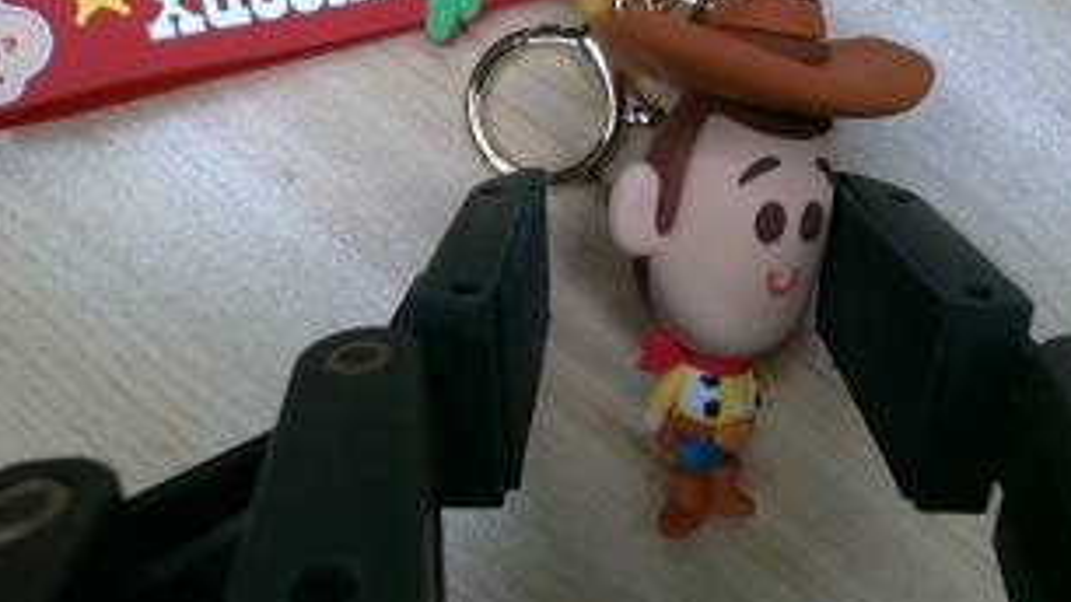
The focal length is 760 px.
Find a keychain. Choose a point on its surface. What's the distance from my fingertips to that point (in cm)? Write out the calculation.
Where the fingertips would meet: at (684, 264), depth ≈ 11.2 cm
Keychain: at (722, 201), depth ≈ 8.6 cm
Forward = object depth - fingertip depth = 8.6 - 11.2 = -2.6 cm
Right of the fingertips ≈ 0.2 cm
Down from the fingertips ≈ -0.9 cm
Straight-line distance = √(forward² + right² + down²) = √((-2.6)² + 0.2² + (-0.9)²) = 2.8 cm
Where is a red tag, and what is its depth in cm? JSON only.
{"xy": [36, 50], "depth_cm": 10.1}
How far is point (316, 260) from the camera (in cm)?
11.4
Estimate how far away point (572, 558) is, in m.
0.115
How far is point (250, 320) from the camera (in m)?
0.114
